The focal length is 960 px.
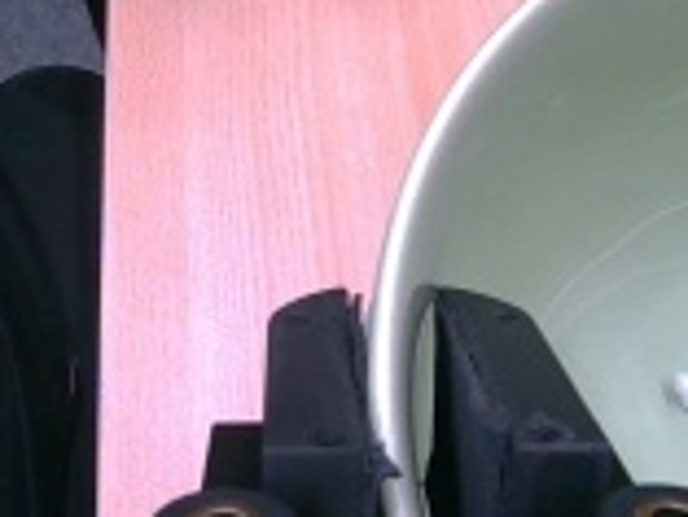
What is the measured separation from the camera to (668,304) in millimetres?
174

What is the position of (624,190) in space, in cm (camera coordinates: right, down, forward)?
(4.8, -1.2, 16.5)

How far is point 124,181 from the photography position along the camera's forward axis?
0.805 ft

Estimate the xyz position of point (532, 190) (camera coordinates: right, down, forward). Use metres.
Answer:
(0.030, -0.011, 0.153)

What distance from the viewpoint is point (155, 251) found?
0.233 meters

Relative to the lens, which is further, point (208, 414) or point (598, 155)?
point (208, 414)

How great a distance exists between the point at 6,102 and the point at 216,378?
0.640ft

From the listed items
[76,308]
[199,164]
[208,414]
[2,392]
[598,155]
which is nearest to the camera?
[598,155]

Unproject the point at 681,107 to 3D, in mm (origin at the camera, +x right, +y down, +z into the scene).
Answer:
(54, -24, 156)

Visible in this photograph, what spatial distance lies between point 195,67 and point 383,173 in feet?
0.213

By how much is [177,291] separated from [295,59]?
0.245 ft

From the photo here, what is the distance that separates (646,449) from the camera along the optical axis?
172 mm

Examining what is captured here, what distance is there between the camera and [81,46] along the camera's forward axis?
119.2 cm

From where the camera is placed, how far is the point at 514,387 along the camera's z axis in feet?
0.271

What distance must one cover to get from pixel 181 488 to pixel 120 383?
0.099ft

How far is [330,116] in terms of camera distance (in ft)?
0.815

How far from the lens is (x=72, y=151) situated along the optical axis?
0.335m

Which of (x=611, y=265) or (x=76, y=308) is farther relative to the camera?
(x=76, y=308)

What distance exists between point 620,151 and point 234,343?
9.9cm

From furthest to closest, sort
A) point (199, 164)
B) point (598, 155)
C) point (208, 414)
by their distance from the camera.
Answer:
1. point (199, 164)
2. point (208, 414)
3. point (598, 155)

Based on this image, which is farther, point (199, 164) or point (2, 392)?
point (2, 392)

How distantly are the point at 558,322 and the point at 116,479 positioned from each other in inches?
3.95

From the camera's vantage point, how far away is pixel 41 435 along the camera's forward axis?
0.264m
